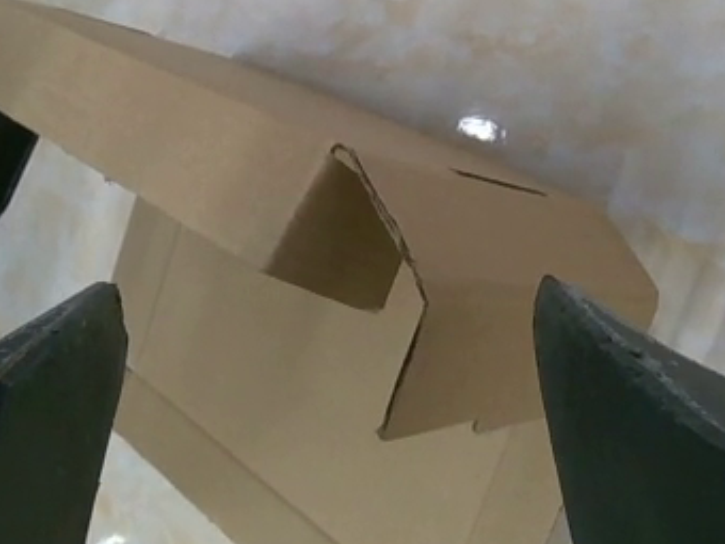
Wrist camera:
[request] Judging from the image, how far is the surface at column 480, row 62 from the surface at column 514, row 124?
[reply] About 3 cm, straight-line.
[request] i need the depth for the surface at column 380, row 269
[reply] 20 cm from the camera.
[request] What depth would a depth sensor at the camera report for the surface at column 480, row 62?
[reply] The surface at column 480, row 62 sits about 31 cm away.
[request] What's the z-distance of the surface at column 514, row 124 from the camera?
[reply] Roughly 30 cm.
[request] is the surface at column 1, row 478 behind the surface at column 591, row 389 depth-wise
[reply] No.
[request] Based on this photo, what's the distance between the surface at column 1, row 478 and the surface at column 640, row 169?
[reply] My estimate is 24 cm.
